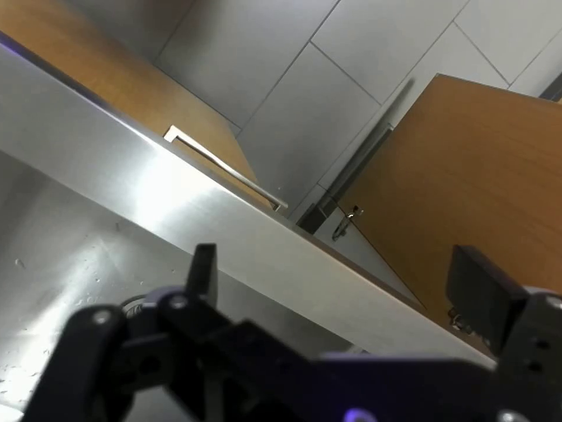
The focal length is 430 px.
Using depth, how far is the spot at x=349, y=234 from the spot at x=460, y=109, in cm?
48.4 cm
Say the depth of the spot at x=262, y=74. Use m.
1.353 m
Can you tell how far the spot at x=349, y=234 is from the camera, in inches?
55.3 in
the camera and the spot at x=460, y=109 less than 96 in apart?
Yes
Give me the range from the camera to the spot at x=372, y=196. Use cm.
140.4 cm
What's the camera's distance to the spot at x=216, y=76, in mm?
1316 mm
